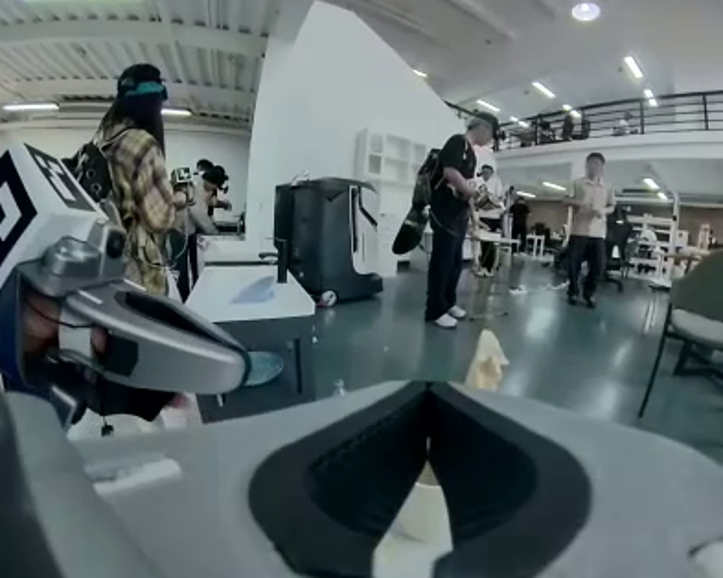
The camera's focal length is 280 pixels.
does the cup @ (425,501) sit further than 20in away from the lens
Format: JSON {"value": false}
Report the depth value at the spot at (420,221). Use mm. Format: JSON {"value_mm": 2050}
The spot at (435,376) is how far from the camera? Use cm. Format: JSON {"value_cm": 140.7}
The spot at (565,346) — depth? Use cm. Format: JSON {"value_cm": 158.2}
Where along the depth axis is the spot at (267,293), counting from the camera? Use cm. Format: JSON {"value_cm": 105.8}
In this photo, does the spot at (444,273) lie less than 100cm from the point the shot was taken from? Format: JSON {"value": false}
